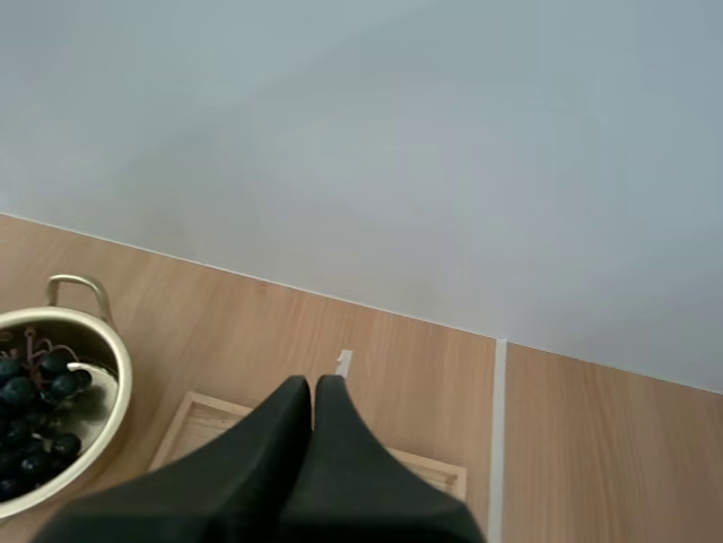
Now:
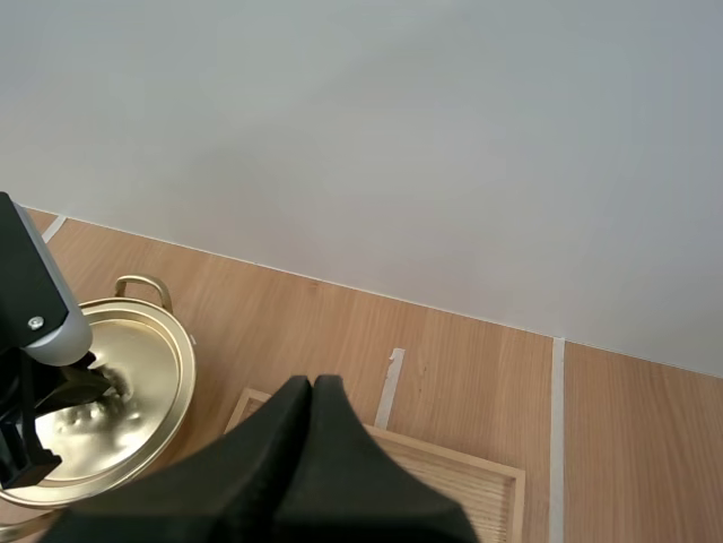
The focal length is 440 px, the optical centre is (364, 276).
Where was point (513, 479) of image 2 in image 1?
[455, 476]
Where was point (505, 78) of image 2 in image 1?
[446, 88]
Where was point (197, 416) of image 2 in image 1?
[136, 422]
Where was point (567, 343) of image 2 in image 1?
[509, 344]
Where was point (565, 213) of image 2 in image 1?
[504, 219]
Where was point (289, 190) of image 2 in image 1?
[236, 190]
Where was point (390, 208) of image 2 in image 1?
[337, 211]
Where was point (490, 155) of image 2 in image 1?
[434, 161]
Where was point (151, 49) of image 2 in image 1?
[87, 38]
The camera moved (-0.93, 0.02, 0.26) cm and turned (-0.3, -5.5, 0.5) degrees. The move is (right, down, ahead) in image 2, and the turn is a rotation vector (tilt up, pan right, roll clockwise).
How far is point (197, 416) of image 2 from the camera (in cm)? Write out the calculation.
Match in image 1: (136, 422)
Lens distortion: small
With the camera's turn undone = (136, 422) rotated by (0.3, 5.5, -0.5) degrees = (189, 415)
Shift in x = 189 - 197 = -8 px, too small to triangulate
Depth ~ 41.5 cm
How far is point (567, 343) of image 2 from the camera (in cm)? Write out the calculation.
Match in image 1: (509, 344)
Lens distortion: small
With the camera's turn undone = (509, 344) rotated by (0.3, 5.5, -0.5) degrees = (558, 343)
Shift in x = 558 - 567 = -9 px, too small to triangulate
Depth ~ 46.7 cm
